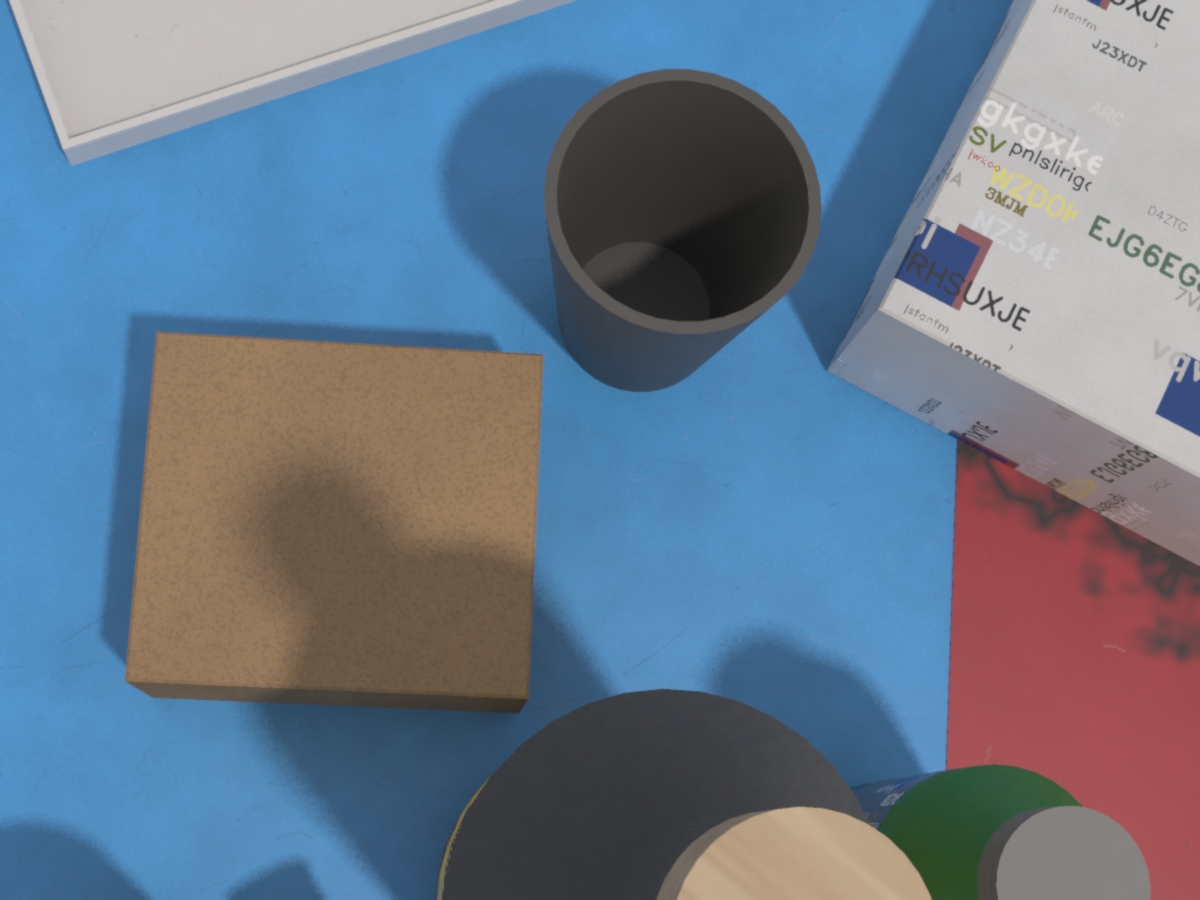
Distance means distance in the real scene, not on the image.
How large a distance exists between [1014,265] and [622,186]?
0.104 m

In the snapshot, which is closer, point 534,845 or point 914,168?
point 534,845

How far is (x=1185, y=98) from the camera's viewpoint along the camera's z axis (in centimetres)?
49.1

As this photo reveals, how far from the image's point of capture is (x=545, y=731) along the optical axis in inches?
12.49

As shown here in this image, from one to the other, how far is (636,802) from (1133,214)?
0.269m

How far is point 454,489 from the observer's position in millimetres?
465

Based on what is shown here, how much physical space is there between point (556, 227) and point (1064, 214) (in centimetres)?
13.8

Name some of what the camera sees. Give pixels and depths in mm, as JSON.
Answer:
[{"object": "cup", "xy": [674, 223], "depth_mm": 517}]

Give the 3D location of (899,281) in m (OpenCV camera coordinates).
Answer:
(0.076, -0.043, 0.473)

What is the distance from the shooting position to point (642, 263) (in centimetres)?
53.0

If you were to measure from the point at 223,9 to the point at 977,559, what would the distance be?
266mm

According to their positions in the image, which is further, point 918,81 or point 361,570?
point 918,81

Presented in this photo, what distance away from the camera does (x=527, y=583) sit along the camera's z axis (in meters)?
0.462

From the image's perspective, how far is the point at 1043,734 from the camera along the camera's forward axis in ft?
1.691

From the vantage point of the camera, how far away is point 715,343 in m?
0.456

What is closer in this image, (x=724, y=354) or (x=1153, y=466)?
(x=1153, y=466)

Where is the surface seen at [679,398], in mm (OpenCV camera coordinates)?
(22, -15, 527)

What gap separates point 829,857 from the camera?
0.205 metres
